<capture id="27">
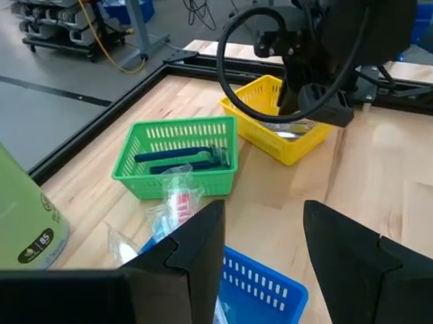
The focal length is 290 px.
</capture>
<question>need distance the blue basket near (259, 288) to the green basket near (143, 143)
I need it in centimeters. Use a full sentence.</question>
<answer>The 3D distance between the blue basket near (259, 288) and the green basket near (143, 143) comes to 26.8 cm.</answer>
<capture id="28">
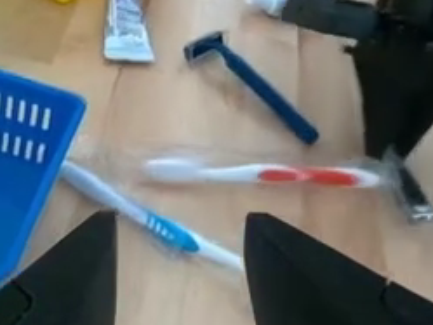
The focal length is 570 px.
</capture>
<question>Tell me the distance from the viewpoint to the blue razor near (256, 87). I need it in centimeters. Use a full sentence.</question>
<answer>The image puts the blue razor near (256, 87) at a depth of 41.1 cm.</answer>
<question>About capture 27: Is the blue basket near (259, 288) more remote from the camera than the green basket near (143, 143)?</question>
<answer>nope</answer>
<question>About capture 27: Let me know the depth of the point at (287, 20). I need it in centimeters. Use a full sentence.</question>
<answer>From where the picture was taken, the point at (287, 20) is about 28.2 cm away.</answer>
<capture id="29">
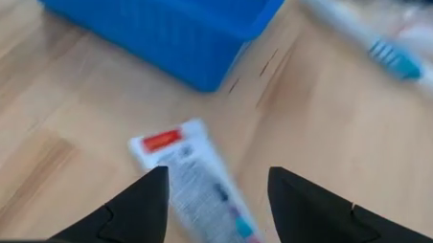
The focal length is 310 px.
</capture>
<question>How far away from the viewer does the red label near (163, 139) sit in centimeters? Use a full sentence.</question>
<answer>The red label near (163, 139) lies at roughly 14.4 cm from the camera.</answer>
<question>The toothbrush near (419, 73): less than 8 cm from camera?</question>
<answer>nope</answer>
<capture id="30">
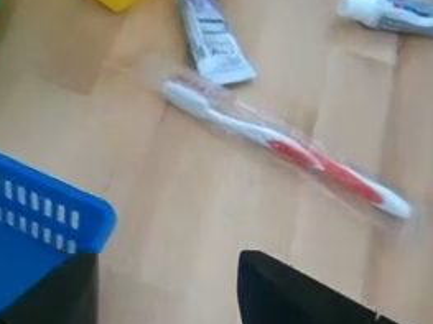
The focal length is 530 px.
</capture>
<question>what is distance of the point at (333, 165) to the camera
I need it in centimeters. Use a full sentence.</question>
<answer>From the viewpoint of this photo, the point at (333, 165) is 32.9 cm away.</answer>
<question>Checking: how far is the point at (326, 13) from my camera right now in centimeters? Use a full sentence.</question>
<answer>Measured from the camera, the point at (326, 13) is 41.2 cm away.</answer>
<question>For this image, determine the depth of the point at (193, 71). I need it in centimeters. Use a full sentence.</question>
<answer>The point at (193, 71) lies at roughly 35.0 cm from the camera.</answer>
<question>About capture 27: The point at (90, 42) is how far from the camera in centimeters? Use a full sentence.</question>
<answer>The estimated depth of the point at (90, 42) from the camera is 281.0 cm.</answer>
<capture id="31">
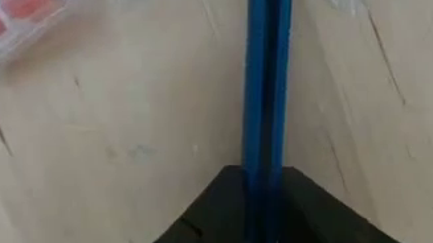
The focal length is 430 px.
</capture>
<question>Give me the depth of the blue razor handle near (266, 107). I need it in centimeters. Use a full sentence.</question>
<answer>The distance between the lens and the blue razor handle near (266, 107) is 9.9 cm.</answer>
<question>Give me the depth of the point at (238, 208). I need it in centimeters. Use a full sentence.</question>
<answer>The point at (238, 208) appears at a camera distance of 8.1 cm.</answer>
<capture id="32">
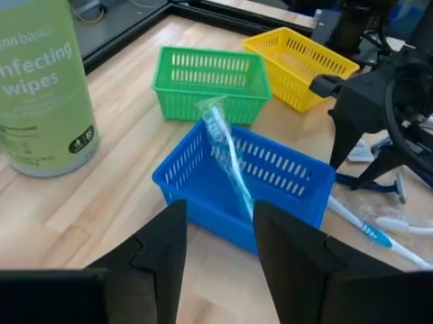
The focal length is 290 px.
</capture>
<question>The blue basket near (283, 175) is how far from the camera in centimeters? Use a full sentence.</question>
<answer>Judging by eye, the blue basket near (283, 175) is 33.4 cm from the camera.</answer>
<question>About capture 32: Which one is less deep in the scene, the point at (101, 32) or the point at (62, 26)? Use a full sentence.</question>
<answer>The point at (101, 32) and the point at (62, 26) differ in depth, and the closer of them is the point at (62, 26).</answer>
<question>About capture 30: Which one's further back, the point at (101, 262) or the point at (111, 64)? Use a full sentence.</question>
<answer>Of the point at (101, 262) and the point at (111, 64), the more remote from the camera is the point at (111, 64).</answer>
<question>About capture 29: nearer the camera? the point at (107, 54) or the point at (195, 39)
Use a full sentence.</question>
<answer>Of the point at (107, 54) and the point at (195, 39), nearest the camera position is the point at (195, 39).</answer>
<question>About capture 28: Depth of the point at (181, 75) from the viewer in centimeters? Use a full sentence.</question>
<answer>The distance between the lens and the point at (181, 75) is 41.2 cm.</answer>
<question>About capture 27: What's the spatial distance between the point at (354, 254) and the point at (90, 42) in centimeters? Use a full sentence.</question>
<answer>A string stretched from the point at (354, 254) to the point at (90, 42) would measure 320.2 cm.</answer>
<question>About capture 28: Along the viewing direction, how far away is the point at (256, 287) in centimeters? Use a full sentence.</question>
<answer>Seen from the camera, the point at (256, 287) lies at a depth of 10.0 cm.</answer>
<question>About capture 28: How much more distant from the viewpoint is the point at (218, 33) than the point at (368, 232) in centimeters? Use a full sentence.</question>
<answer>The range offset of the point at (218, 33) beyond the point at (368, 232) is 6.5 cm.</answer>
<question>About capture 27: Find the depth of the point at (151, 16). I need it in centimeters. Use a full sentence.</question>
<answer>From the lens, the point at (151, 16) is about 361.0 cm away.</answer>
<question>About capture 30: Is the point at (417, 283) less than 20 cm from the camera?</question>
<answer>nope</answer>
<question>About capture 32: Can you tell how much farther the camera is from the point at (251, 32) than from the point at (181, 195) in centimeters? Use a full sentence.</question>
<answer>Compared with the point at (181, 195), the point at (251, 32) is farther from the lens by 35.2 cm.</answer>
